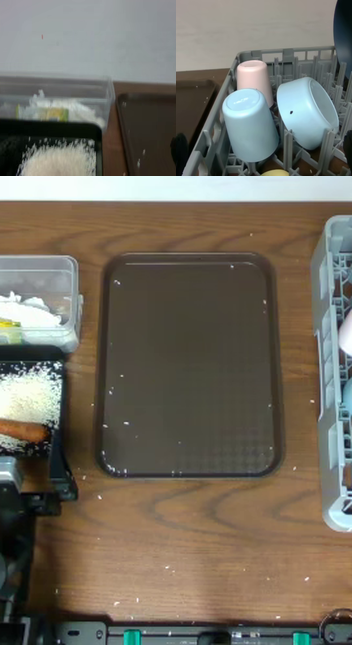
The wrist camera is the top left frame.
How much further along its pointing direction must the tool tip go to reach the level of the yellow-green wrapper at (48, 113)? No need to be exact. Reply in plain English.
The forward distance from the fingertips along the tool axis to the yellow-green wrapper at (48, 113) is 8 inches.
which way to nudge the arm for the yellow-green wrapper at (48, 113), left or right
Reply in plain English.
Measured against the claw, the yellow-green wrapper at (48, 113) lies left.
